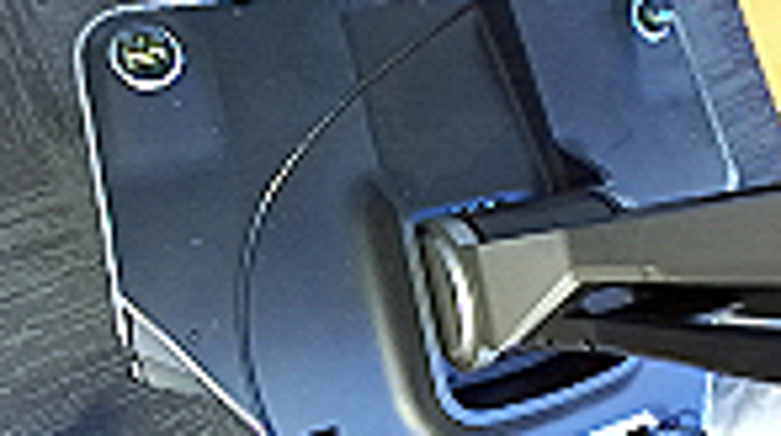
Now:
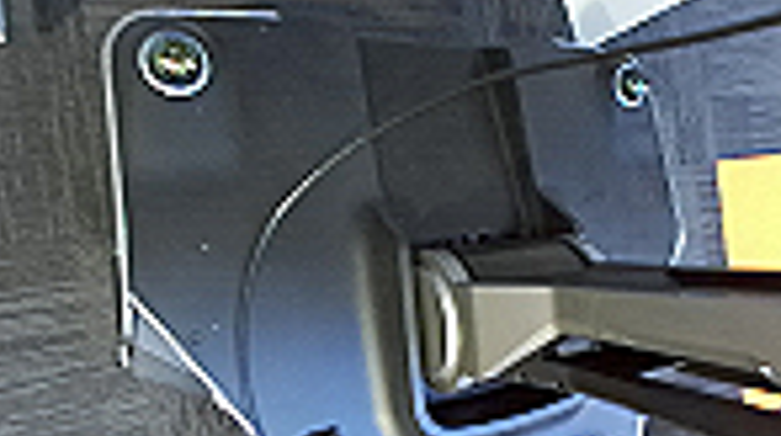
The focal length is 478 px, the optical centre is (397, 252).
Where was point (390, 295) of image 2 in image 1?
[397, 272]
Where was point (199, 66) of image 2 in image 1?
[172, 57]
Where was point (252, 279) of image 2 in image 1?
[248, 269]
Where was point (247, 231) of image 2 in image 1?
[238, 220]
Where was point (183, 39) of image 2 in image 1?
[153, 33]
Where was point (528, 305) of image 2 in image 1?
[542, 255]
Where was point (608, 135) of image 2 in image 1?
[632, 75]
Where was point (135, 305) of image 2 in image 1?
[129, 311]
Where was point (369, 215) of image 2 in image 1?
[366, 188]
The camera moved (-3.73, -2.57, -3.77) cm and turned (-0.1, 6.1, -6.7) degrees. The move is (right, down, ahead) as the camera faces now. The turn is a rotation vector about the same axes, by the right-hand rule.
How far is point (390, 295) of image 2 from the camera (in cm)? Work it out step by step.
Match in image 1: (397, 272)
Lens distortion: small
Without the rotation = (397, 272) rotated by (0.1, -6.1, 6.7) degrees = (344, 268)
Disparity in x = 344 - 390 = -46 px
Pixels from centre = 344 - 397 = -53 px
Depth = (focal length · move right - pixels from centre · move ahead) / disparity = (478 · (-3.73) - (-53) · (-3.77)) / (-46) = (-1782.94 - 199.81) / (-46) = -1982.75 / (-46) = 43.1 cm
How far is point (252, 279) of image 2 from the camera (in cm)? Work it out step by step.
Match in image 1: (248, 269)
Lens distortion: small
Without the rotation = (248, 269) rotated by (0.1, -6.1, 6.7) degrees = (189, 248)
Disparity in x = 189 - 252 = -63 px
Pixels from centre = 189 - 397 = -208 px
Depth = (focal length · move right - pixels from centre · move ahead) / disparity = (478 · (-3.73) - (-208) · (-3.77)) / (-63) = (-1782.94 - 784.16) / (-63) = -2567.1 / (-63) = 40.7 cm
